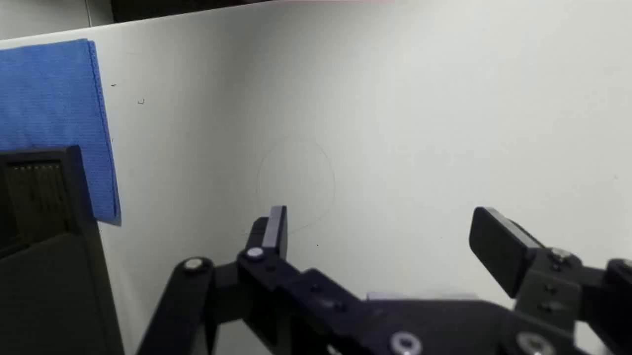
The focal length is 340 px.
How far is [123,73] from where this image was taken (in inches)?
13.78

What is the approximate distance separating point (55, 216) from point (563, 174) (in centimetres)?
51.1

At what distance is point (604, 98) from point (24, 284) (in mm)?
527

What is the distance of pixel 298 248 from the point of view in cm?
34.5

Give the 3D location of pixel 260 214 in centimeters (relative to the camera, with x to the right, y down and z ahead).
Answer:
(-5.1, 3.9, 34.7)

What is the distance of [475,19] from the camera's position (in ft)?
0.88

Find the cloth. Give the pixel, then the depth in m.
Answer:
(54, 93), 0.376 m

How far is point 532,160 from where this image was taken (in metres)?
0.28

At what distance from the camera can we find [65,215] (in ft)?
1.25

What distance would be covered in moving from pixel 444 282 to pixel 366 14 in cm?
25.2

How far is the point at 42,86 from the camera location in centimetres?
37.8

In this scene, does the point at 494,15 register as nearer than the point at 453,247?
Yes

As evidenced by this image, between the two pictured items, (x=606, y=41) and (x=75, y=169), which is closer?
(x=606, y=41)

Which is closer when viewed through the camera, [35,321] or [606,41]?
[606,41]

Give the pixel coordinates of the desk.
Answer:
(420,123)

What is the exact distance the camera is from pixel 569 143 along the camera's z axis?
0.886ft

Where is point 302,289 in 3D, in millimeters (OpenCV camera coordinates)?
(-2, 30, 90)

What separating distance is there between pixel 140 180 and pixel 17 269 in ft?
0.43

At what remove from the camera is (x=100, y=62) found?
354 mm
